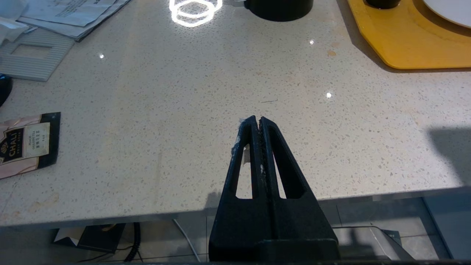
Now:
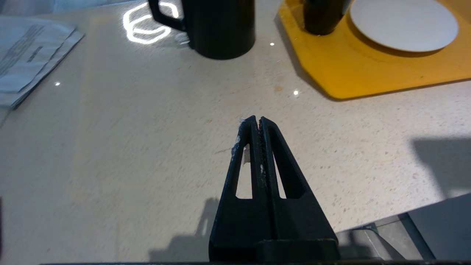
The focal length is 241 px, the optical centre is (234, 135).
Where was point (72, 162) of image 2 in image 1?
[124, 92]
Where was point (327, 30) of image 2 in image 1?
[389, 5]
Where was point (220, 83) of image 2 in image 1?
[272, 42]
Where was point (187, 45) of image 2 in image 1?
[243, 4]
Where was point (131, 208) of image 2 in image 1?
[174, 138]
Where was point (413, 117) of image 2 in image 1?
out of view
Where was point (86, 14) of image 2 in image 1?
out of view
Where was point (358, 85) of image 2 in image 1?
[418, 60]
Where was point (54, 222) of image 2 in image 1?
[103, 139]
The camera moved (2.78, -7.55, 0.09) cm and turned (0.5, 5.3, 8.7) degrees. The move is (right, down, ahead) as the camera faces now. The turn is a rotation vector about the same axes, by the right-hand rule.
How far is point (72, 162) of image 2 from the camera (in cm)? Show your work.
Match in image 1: (124, 92)
Lens distortion: small
Corrected for the turn = (124, 92) rotated by (-0.5, -5.3, -8.7) degrees = (91, 112)
Parallax in y = 112 − 162 = -50 px
Pixels from centre = 112 − 135 = -23 px
Depth = (focal length × move down − pixels from centre × move ahead) ÷ parallax = (241 × (-7.55) − (-23) × 0.09) ÷ (-50) = (-1819.55 − (-2.07)) ÷ (-50) = -1817.48 ÷ (-50) = 36.3 cm
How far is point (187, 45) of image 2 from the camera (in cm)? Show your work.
Match in image 1: (243, 4)
Lens distortion: small
Corrected for the turn = (243, 4) rotated by (-0.5, -5.3, -8.7) degrees = (201, 8)
Parallax in y = 8 − 45 = -37 px
Pixels from centre = 8 − 135 = -127 px
Depth = (focal length × move down − pixels from centre × move ahead) ÷ parallax = (241 × (-7.55) − (-127) × 0.09) ÷ (-37) = (-1819.55 − (-11.43)) ÷ (-37) = -1808.12 ÷ (-37) = 48.9 cm
